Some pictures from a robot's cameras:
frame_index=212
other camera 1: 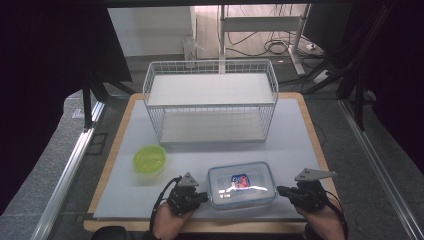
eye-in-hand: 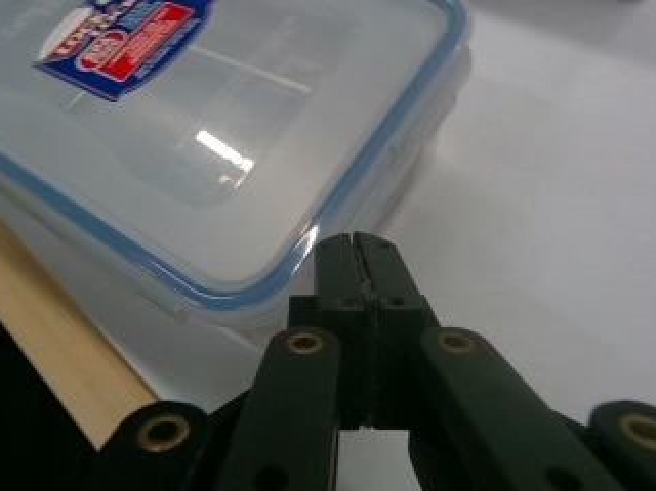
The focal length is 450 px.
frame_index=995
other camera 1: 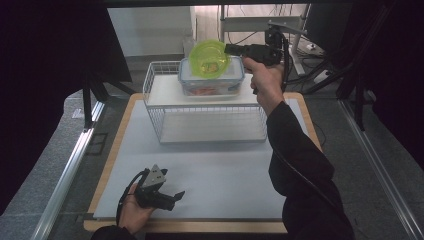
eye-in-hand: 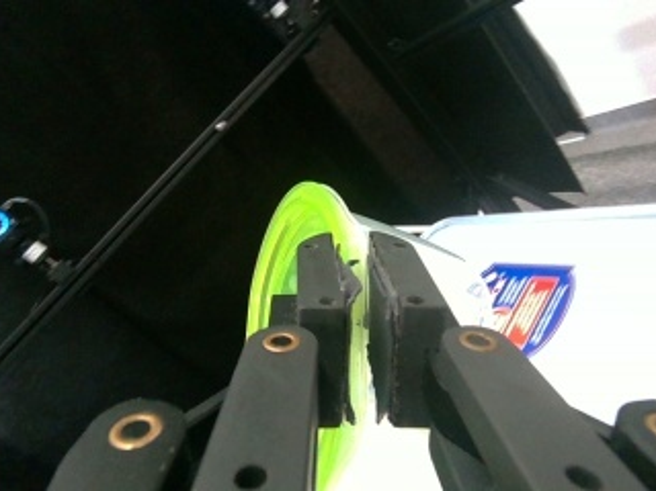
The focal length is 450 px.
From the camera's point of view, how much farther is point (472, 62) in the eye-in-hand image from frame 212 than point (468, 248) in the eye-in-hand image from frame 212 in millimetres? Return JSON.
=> {"estimate_mm": 37}
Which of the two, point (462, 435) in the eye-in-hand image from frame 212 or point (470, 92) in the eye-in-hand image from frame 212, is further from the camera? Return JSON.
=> {"estimate": "point (470, 92) in the eye-in-hand image from frame 212"}
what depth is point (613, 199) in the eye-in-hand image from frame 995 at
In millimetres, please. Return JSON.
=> {"estimate_mm": 1521}
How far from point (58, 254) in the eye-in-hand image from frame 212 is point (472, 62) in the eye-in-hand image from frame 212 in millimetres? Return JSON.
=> {"estimate_mm": 210}
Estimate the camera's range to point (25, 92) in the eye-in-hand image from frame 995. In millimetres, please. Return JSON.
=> {"estimate_mm": 979}
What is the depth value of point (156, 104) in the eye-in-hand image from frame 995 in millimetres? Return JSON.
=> {"estimate_mm": 1119}
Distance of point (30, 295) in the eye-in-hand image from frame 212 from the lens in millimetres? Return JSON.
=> {"estimate_mm": 189}
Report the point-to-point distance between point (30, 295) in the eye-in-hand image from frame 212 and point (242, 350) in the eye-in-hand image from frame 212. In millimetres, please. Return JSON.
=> {"estimate_mm": 101}
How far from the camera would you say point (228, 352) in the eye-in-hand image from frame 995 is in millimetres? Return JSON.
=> {"estimate_mm": 1266}
